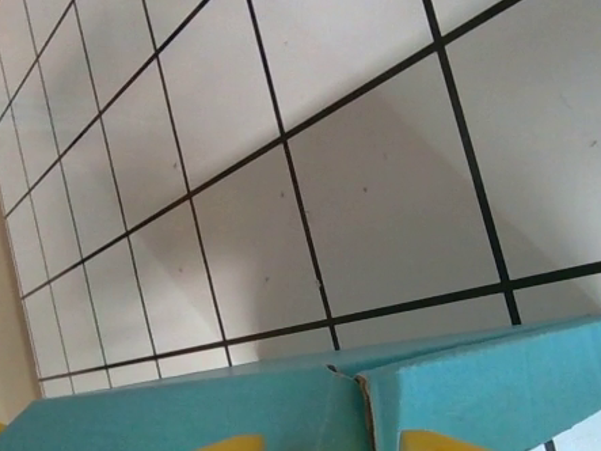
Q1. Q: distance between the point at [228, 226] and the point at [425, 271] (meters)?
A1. 0.142m

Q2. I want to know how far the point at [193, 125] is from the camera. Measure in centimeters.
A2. 35.0cm

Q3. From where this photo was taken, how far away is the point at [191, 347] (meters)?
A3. 0.378m

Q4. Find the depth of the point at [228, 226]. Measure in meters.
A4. 0.332m

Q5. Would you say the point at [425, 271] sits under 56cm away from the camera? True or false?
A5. True

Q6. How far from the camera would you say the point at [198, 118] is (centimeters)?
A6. 34.5cm

